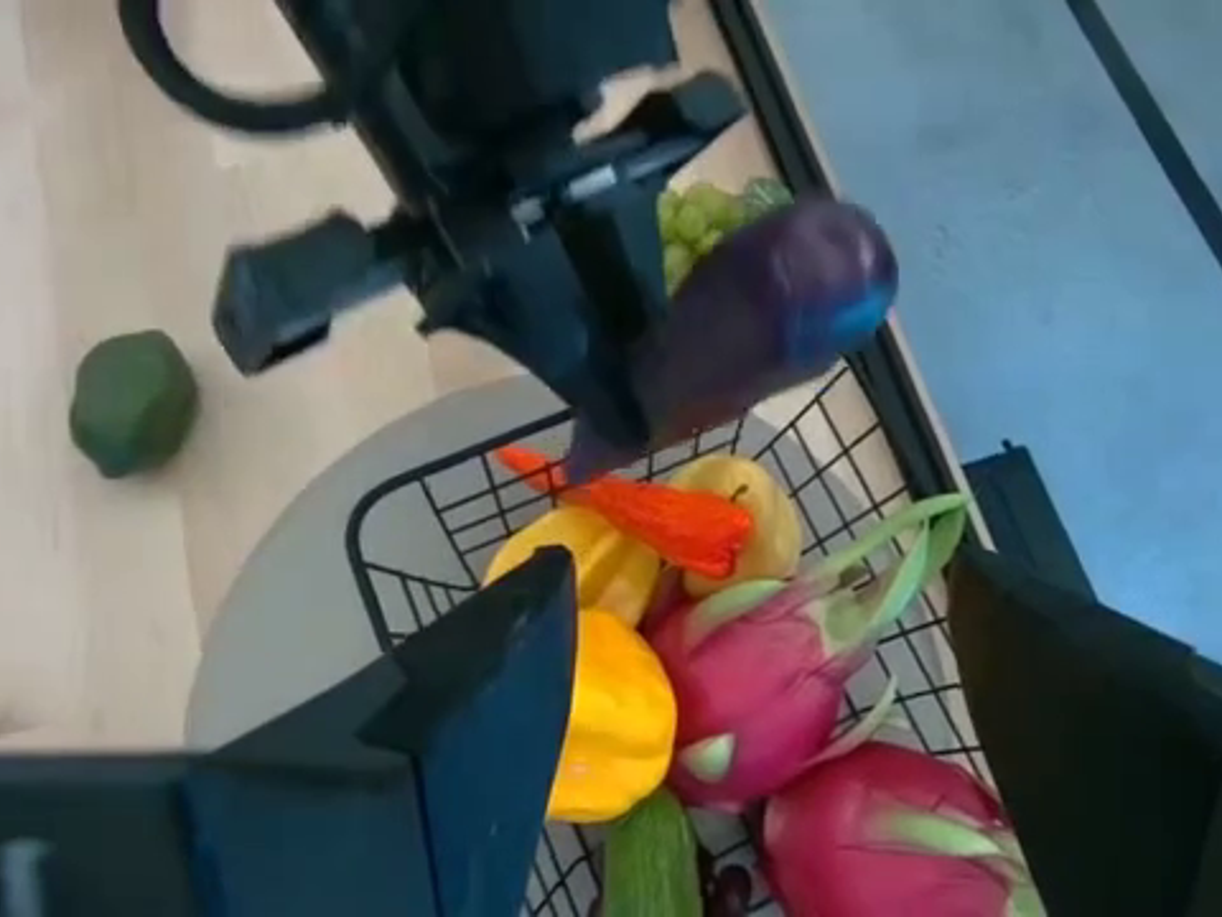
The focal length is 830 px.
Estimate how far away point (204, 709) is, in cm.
38.7
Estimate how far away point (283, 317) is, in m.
0.205
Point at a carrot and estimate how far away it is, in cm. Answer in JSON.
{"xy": [691, 526], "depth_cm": 35.2}
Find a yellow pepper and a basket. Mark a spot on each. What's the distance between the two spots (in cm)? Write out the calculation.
Yellow pepper: at (625, 709), depth ≈ 30.0 cm
Basket: at (459, 495), depth ≈ 43.5 cm
Offset in the image plane ≈ 11.8 cm
Depth offset = 43.5 − 30.0 = 13.5 cm
Distance = √(offset in the image plane² + depth offset²) = √(11.8² + 13.5²) = 17.9 cm
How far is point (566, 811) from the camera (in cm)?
30.6
